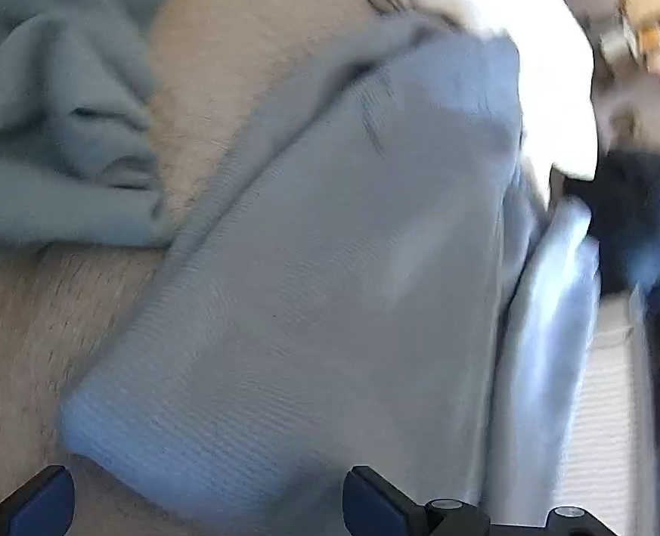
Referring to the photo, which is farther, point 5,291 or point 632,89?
point 632,89

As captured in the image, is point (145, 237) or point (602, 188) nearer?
point (145, 237)

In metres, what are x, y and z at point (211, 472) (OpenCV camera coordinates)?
(-0.029, 0.052, 0.135)

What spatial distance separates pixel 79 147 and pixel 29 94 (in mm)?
21

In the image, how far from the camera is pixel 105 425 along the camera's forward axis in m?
0.124

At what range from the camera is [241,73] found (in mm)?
233

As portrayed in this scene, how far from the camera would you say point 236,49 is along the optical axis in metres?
0.234

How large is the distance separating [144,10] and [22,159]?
0.087 m

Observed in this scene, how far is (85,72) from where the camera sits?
0.471 feet

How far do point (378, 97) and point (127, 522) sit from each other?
0.189 metres

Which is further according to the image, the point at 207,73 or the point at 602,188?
the point at 602,188

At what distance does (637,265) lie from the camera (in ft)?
3.029

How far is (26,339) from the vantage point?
140 mm

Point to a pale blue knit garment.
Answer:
(299,261)

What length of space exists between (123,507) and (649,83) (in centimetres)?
273.6

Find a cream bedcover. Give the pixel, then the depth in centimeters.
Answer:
(246, 26), 24.3 centimeters

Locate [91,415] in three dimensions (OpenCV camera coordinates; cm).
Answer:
(-5.6, 3.5, 12.3)

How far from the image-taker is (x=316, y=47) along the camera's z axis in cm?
27.8

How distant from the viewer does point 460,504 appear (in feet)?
0.329
